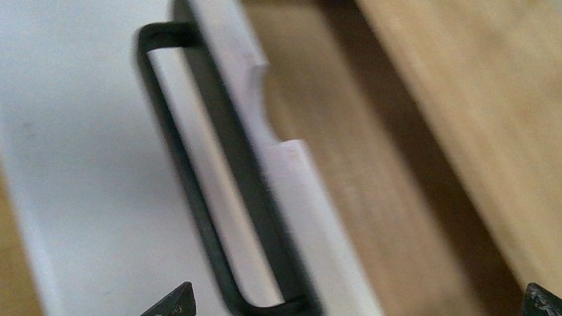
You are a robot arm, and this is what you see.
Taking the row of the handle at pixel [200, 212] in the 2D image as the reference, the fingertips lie below it.
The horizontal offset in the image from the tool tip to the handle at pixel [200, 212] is 60 mm left.
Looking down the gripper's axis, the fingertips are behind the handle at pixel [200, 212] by 73 mm.
